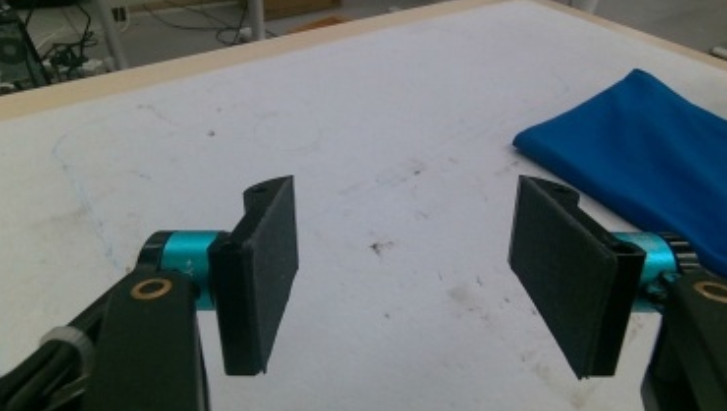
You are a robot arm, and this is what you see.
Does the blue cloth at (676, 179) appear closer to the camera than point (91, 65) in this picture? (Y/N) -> Y
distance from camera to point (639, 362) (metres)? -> From where the picture was taken, point (639, 362) is about 0.195 m away.
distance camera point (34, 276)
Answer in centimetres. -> In this image, the depth of point (34, 276) is roughly 20.3 cm.
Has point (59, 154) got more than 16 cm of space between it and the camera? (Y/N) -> Y
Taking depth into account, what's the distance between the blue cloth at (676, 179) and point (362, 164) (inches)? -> The segment joining the blue cloth at (676, 179) and point (362, 164) has a length of 8.8 in.
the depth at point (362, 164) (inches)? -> Point (362, 164) has a depth from the camera of 11.6 in.
